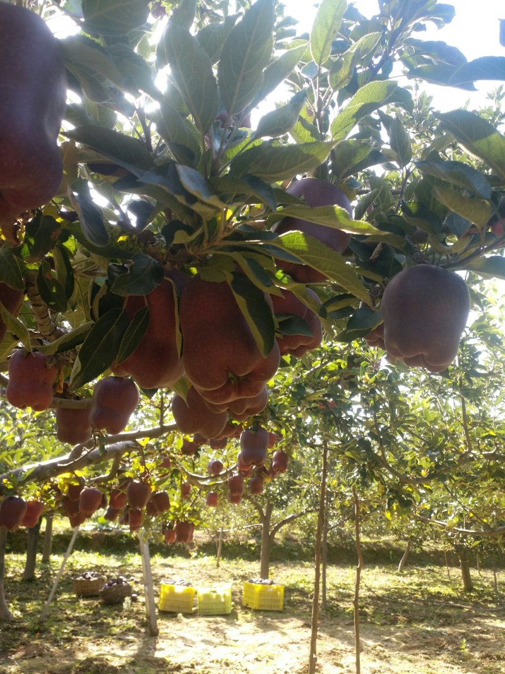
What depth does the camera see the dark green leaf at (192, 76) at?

688 millimetres.

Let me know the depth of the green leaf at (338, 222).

681 millimetres.

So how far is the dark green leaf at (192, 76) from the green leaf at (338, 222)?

181 millimetres.

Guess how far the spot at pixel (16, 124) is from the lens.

649 millimetres.

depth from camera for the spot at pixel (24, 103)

654 millimetres.

